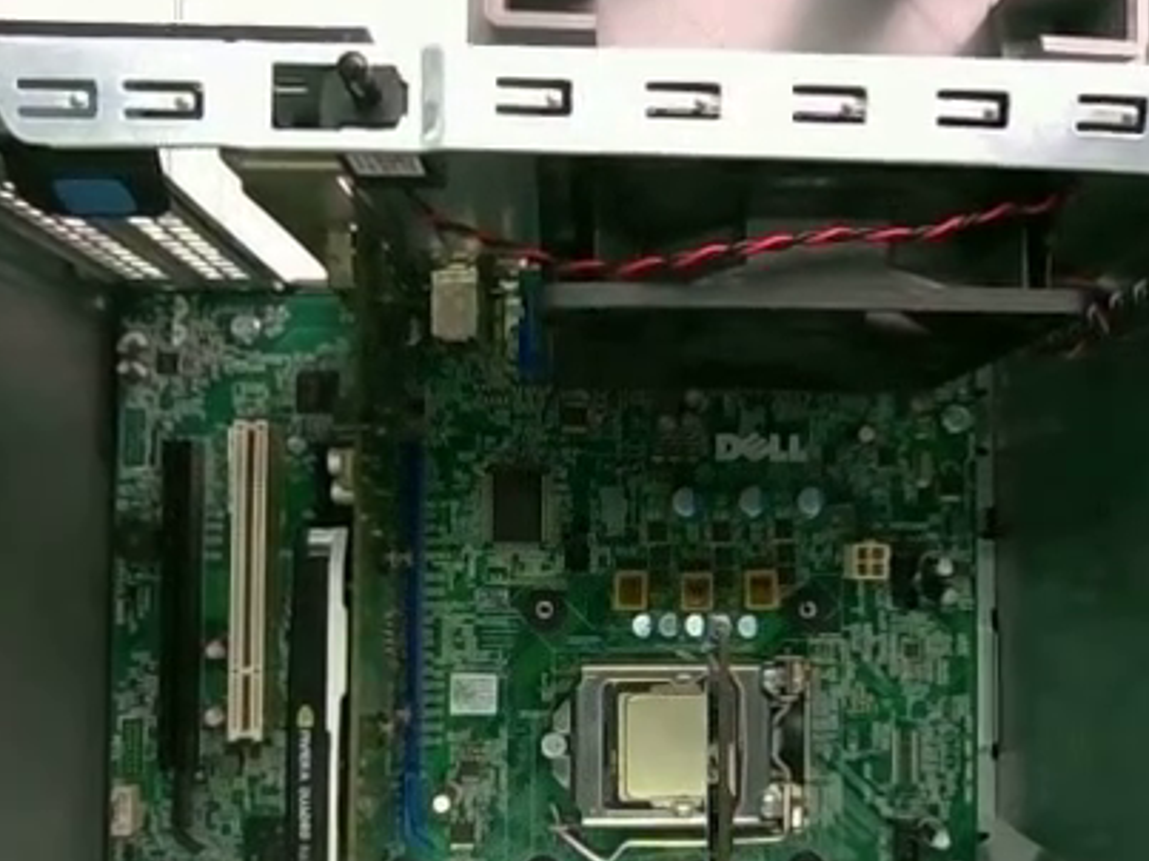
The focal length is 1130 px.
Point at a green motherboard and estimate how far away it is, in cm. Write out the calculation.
Position in the image: (571, 571)
Endpoints: (115, 704), (973, 704)
Size in pixels = 973 - 115 = 858 px
Real size ≈ 24.2 cm
Depth = focal length · real size / size in pixels = 1130 · 24.2 / 858 = 31.9 cm
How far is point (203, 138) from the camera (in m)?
0.16
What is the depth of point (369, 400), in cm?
25.3
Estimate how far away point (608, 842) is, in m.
0.32
